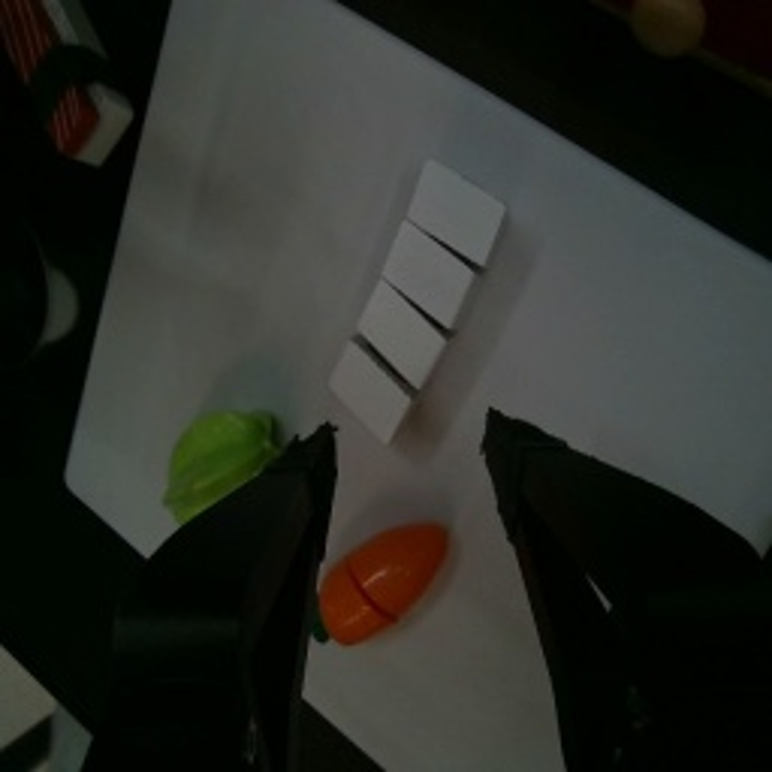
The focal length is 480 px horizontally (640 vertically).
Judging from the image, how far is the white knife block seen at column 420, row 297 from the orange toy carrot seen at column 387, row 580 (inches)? 4.2 in.
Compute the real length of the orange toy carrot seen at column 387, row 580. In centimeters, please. 7.3 cm.
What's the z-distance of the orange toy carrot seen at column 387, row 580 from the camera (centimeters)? 23.6 cm.
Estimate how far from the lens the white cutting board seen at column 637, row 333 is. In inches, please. 8.5 in.
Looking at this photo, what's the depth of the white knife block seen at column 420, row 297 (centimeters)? 20.4 cm.
